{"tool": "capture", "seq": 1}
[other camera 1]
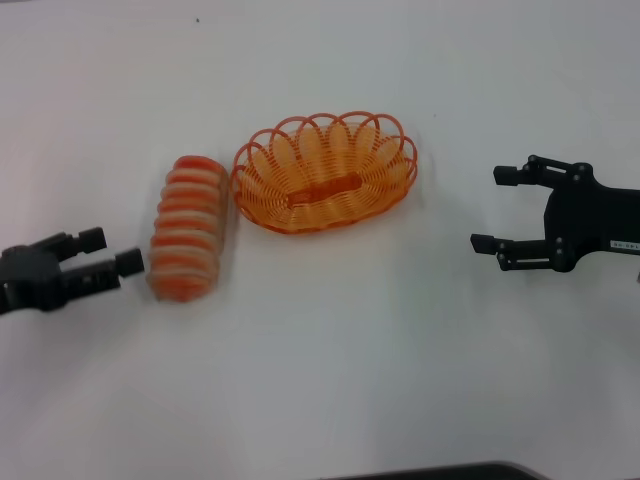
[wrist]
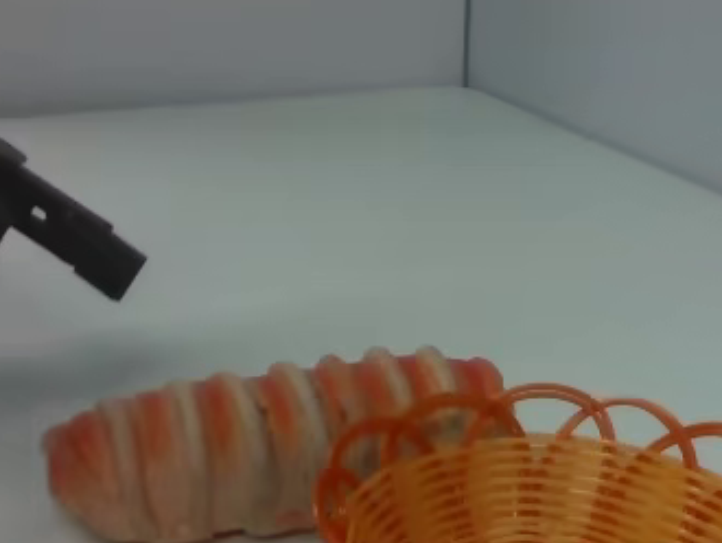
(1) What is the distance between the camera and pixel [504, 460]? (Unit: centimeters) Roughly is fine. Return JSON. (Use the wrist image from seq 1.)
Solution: {"result_cm": 36}
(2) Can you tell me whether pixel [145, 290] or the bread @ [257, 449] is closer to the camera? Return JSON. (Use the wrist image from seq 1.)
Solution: {"result": "bread @ [257, 449]"}
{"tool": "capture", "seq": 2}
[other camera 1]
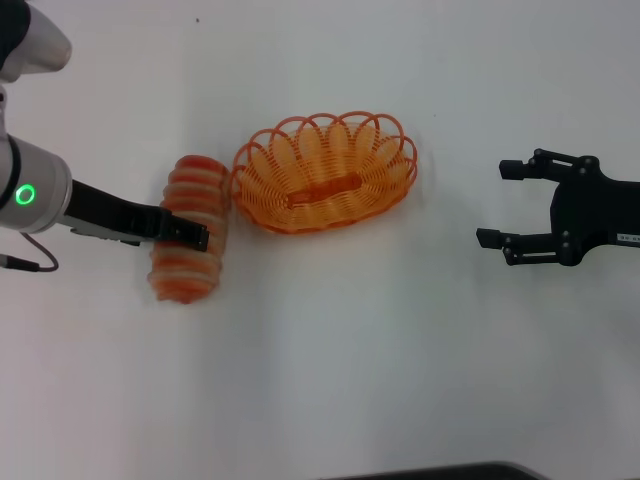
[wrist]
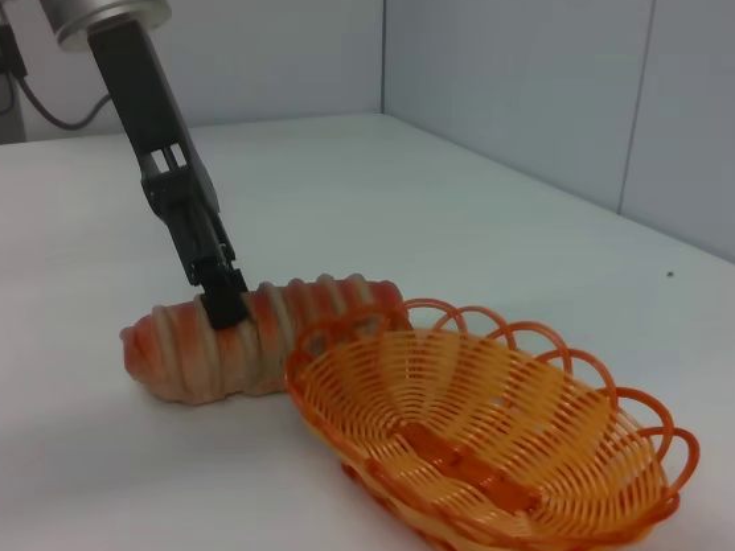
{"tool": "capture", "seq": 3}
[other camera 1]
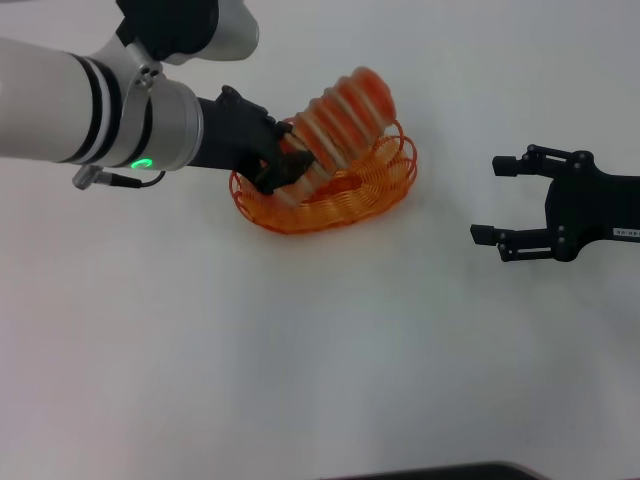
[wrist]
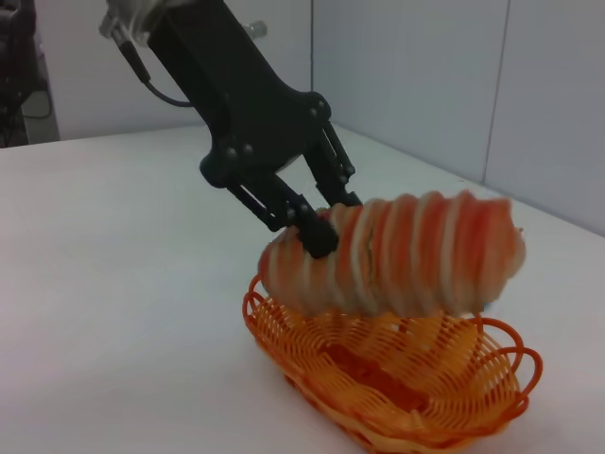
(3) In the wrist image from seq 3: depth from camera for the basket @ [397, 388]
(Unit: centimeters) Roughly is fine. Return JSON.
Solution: {"result_cm": 31}
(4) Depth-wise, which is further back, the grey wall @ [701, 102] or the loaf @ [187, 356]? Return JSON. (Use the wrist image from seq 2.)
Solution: {"result": "grey wall"}
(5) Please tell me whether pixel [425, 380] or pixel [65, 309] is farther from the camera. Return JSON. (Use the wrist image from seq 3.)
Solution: {"result": "pixel [65, 309]"}
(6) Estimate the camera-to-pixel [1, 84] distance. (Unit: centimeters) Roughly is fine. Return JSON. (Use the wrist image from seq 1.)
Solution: {"result_cm": 86}
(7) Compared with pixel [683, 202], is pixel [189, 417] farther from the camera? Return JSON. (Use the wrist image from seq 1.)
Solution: {"result": false}
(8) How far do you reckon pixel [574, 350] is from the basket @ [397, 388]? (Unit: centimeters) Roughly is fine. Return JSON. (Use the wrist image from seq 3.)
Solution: {"result_cm": 13}
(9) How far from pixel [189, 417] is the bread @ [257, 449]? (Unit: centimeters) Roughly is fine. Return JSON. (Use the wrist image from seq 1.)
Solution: {"result_cm": 2}
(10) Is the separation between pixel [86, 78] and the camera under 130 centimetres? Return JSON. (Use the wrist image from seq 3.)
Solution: {"result": true}
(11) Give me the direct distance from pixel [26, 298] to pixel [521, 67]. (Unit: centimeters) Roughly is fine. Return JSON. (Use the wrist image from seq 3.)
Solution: {"result_cm": 49}
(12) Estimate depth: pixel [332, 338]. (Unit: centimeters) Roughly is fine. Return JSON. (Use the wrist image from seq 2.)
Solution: {"result_cm": 37}
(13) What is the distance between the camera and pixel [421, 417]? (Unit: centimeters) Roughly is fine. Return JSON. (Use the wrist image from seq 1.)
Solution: {"result_cm": 38}
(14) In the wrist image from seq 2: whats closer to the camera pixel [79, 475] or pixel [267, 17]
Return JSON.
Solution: {"result": "pixel [79, 475]"}
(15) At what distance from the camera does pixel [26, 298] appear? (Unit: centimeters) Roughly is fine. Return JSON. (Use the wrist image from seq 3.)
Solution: {"result_cm": 42}
